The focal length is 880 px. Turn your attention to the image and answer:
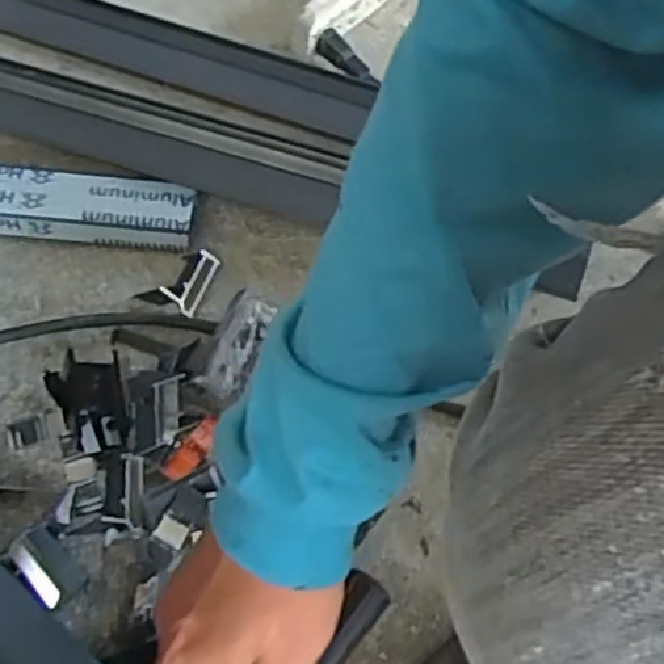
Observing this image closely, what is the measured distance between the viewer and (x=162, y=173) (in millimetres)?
682

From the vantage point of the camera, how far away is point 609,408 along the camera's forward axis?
147mm

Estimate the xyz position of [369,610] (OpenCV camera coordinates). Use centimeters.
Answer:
(2.2, 16.1, 51.4)

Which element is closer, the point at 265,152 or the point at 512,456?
the point at 512,456

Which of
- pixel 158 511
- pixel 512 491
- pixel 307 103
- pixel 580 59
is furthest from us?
pixel 307 103

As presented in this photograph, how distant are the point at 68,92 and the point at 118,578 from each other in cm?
37.2

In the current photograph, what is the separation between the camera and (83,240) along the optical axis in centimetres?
68.0

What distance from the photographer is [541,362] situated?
180 mm

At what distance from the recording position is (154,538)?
1.894 feet

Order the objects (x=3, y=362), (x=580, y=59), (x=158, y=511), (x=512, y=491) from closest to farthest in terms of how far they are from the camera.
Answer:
(x=512, y=491)
(x=580, y=59)
(x=158, y=511)
(x=3, y=362)

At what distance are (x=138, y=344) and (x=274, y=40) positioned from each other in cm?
31.8

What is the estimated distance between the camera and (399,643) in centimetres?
55.9

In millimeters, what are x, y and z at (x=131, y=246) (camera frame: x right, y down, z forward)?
(-154, -66, 680)

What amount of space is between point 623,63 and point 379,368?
0.132 meters

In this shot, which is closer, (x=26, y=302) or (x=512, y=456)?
(x=512, y=456)

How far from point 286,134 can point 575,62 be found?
0.488 meters

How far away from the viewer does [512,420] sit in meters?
0.171

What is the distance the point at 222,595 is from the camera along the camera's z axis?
354 mm

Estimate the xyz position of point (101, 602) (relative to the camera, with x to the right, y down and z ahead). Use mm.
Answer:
(-146, 172, 570)

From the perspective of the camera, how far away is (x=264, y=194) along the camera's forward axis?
0.667 m

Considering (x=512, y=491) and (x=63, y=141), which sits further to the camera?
(x=63, y=141)

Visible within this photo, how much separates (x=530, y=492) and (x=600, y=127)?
0.165 m

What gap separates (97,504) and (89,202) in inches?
8.98
